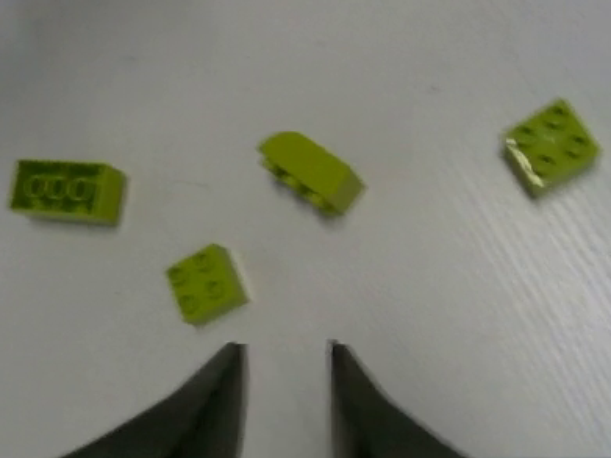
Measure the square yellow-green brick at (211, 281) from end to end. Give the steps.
True span ≈ 3.4 cm
Edges: (175, 299), (234, 271)
Span in the image = sqrt((234 - 175)^2 + (299 - 271)^2) = 65 px
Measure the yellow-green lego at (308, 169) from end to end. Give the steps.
True span ≈ 5.2 cm
Edges: (269, 139), (352, 202)
Span in the image = sqrt((352 - 269)^2 + (202 - 139)^2) = 104 px
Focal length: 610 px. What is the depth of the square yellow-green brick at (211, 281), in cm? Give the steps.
Depth = focal length * true span / span in the image = 610 * 3.4 / 65 = 31.9 cm
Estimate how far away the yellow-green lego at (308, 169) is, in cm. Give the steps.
Depth = focal length * true span / span in the image = 610 * 5.2 / 104 = 30.5 cm
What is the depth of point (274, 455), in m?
0.310
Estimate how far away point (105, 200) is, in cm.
34.4
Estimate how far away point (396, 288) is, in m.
0.303
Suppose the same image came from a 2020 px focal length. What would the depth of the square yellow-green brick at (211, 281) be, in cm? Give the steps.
Depth = focal length * true span / span in the image = 2020 * 3.4 / 65 = 105.7 cm
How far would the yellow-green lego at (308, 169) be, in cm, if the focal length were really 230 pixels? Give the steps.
Depth = focal length * true span / span in the image = 230 * 5.2 / 104 = 11.5 cm
